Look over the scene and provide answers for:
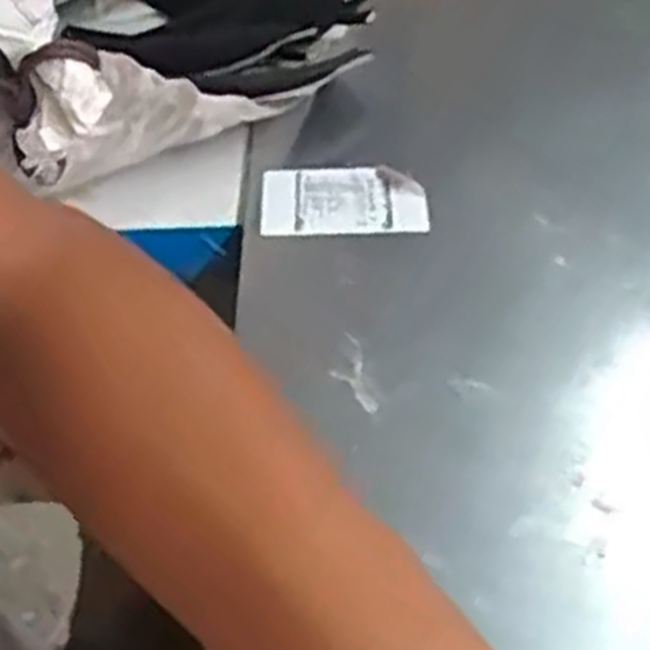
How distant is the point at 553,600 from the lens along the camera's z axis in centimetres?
35.5

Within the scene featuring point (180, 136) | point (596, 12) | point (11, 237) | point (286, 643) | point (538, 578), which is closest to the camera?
point (286, 643)

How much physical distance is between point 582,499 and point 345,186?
0.655ft

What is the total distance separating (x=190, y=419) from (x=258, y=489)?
3.0 centimetres

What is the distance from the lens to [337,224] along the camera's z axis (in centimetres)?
49.4

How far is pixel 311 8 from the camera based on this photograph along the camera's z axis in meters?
0.60

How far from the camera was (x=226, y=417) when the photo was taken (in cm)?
27.9

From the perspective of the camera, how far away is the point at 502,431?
15.80 inches

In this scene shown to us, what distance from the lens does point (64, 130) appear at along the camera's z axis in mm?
427

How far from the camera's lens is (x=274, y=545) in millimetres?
256

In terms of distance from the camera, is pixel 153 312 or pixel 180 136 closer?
pixel 153 312

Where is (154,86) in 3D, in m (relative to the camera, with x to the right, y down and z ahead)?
(-0.078, -0.109, 0.466)

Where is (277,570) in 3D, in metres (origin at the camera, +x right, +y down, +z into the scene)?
(-0.012, 0.060, 0.252)

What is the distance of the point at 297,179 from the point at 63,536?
215 mm

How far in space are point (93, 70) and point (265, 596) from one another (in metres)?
0.26

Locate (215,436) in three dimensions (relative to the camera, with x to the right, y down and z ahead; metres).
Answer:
(-0.029, 0.030, 0.276)

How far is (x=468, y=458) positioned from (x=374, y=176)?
0.17 m

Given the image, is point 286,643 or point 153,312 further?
point 153,312

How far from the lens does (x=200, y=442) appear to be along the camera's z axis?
0.28 metres

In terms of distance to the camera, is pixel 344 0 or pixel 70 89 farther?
pixel 344 0

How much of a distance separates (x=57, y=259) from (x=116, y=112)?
20.0 centimetres

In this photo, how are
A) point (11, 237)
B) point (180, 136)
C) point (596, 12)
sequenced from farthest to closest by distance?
point (596, 12) > point (180, 136) > point (11, 237)

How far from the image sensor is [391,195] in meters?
0.50
